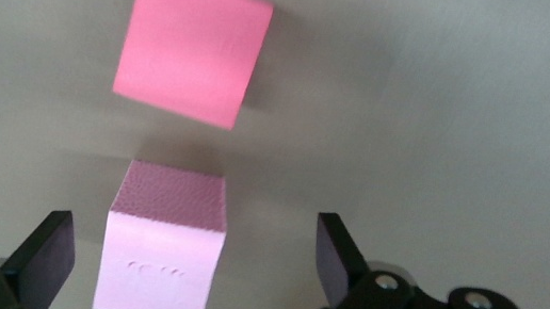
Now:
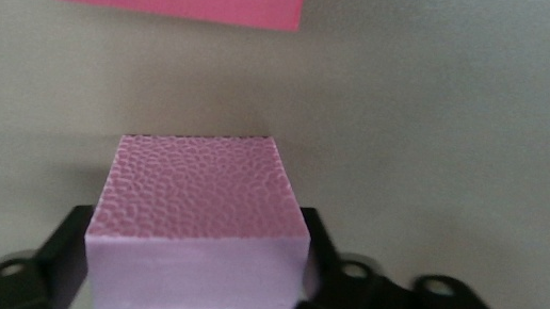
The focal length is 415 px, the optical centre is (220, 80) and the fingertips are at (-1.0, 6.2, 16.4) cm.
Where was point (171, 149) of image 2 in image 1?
[161, 173]
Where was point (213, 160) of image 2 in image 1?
[185, 184]
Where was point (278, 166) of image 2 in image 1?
[221, 195]
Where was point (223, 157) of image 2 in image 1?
[191, 183]
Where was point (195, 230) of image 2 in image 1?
[166, 219]
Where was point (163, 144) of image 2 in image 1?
[157, 169]
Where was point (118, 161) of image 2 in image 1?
[129, 175]
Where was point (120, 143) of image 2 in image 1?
[131, 164]
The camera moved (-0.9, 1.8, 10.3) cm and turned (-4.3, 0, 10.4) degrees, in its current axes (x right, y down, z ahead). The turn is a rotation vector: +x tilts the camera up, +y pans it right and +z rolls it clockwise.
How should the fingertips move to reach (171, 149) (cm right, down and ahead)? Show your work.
Match in image 1: (161, 173)
Lens distortion: small
Without the rotation = (161, 173) rotated by (4.3, 0, -10.4) degrees = (177, 150)
Parallax in x = 177 − 171 = 6 px, too small to triangulate
Depth ≈ 15.5 cm
Right of the camera = (x − centre x) × depth ÷ focal length = (171 − 220) × 15.5 ÷ 415 = -1.8 cm
Down from the camera = (y − centre y) × depth ÷ focal length = (149 − 80) × 15.5 ÷ 415 = 2.6 cm
Offset = (right, down, depth) − fingertips = (-1.8, 2.6, 15.5) − (-1.0, 6.2, 16.4) = (-0.8, -3.6, -0.9) cm
Would closing now pinch that exact spot? no
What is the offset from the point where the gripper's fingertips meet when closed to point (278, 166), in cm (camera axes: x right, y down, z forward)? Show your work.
Match in image 1: (221, 195)
Lens distortion: small
Without the rotation = (221, 195) rotated by (4.3, 0, -10.4) degrees = (239, 160)
Parallax in x = 239 − 278 = -39 px
Pixels from centre = 239 − 220 = 19 px
Depth = (focal length × move right − pixels from centre × move ahead) ÷ parallax = (415 × (-0.9) − 19 × 10.3) ÷ (-39) = (-373.5 − 195.7) ÷ (-39) = -569.2 ÷ (-39) = 14.6 cm
Right of the camera = (x − centre x) × depth ÷ focal length = (278 − 220) × 14.6 ÷ 415 = 2.0 cm
Down from the camera = (y − centre y) × depth ÷ focal length = (166 − 80) × 14.6 ÷ 415 = 3.0 cm
Offset = (right, down, depth) − fingertips = (2.0, 3.0, 14.6) − (-1.0, 6.2, 16.4) = (3.0, -3.2, -1.8) cm
Would closing now pinch that exact spot? no
